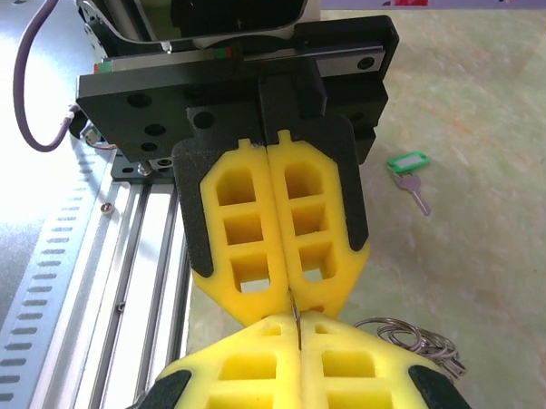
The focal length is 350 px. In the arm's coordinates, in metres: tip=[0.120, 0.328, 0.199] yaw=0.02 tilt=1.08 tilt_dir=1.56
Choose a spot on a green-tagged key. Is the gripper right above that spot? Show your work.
Green-tagged key: at (402, 164)
Where the gripper would land: (287, 407)
Gap right in the image ≈ 0.116 m
Gap up in the image ≈ 0.210 m
Image right, in the arm's axes = (cos(yaw), sin(yaw)) = (cos(0.02), sin(0.02)) = (1.000, 0.020)
Image up, in the arm's axes = (-sin(yaw), cos(yaw)) = (-0.020, 1.000)
Move = gap right × image right + gap up × image up = 0.116 × (1.000, 0.020) + 0.210 × (-0.020, 1.000) = (0.112, 0.212) m
Goal = tip + move = (0.120, 0.328) + (0.112, 0.212) = (0.232, 0.540) m
Length of the move = √(0.112² + 0.212²) = 0.240 m
Lined up (within 0.02 m)? 0.240 ≥ 0.02, so no
